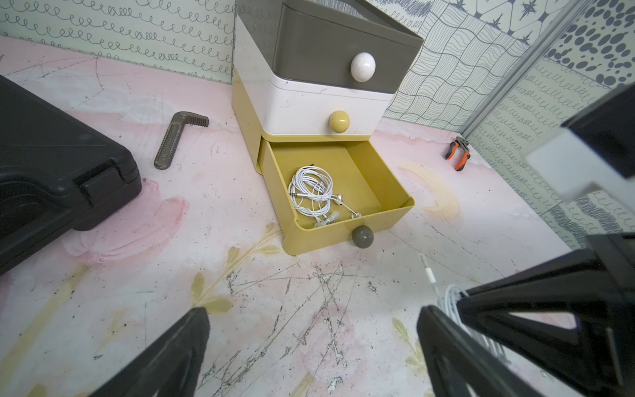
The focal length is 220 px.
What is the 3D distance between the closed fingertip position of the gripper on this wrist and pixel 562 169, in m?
0.135

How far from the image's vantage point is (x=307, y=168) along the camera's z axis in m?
0.366

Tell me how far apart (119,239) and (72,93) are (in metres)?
0.262

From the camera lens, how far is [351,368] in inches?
8.84

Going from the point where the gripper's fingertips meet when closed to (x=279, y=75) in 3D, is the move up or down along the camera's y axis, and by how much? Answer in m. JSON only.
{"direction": "up", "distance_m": 0.172}

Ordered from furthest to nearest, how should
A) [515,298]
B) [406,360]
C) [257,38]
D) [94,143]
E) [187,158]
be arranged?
[187,158] > [257,38] > [406,360] > [94,143] > [515,298]

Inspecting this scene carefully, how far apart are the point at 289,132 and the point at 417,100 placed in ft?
1.812

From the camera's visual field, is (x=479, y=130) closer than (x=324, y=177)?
No

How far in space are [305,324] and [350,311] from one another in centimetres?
5.7

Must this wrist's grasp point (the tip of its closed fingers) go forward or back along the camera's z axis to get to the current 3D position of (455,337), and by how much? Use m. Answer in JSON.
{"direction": "back", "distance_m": 0.020}

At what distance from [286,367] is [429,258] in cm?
26.3

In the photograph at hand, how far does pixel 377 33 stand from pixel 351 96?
0.235 feet

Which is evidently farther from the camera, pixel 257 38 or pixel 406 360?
pixel 257 38

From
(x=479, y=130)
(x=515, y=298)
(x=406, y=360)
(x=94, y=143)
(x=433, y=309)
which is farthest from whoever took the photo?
(x=479, y=130)

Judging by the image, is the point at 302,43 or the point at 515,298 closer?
the point at 515,298

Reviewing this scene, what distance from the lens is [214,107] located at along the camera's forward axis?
0.422 m

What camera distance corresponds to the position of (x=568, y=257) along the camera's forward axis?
13.4cm

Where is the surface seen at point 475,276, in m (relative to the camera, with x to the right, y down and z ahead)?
(0.264, 0.126, 0.362)

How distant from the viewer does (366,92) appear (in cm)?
31.1

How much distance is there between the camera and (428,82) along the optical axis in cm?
64.7

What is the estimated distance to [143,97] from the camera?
0.375m

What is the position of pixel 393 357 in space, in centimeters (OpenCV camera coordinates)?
(8.8, 16.8, 24.4)

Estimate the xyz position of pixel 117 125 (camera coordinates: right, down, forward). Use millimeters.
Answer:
(-282, -92, 321)

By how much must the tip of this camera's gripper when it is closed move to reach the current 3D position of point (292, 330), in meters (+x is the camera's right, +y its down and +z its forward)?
(-0.022, 0.081, 0.134)

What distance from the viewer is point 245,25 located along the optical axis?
1.035ft

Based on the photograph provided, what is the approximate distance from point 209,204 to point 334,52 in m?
0.229

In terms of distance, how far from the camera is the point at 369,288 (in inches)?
11.30
